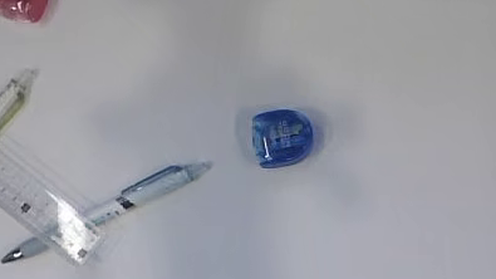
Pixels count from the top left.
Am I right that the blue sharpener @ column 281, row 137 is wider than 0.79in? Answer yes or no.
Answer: Yes.
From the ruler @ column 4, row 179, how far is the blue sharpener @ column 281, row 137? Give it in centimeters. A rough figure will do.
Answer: 19cm.
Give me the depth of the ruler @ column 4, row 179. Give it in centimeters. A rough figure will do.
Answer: 43cm.
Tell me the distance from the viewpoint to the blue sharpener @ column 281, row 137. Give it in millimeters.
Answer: 403mm.
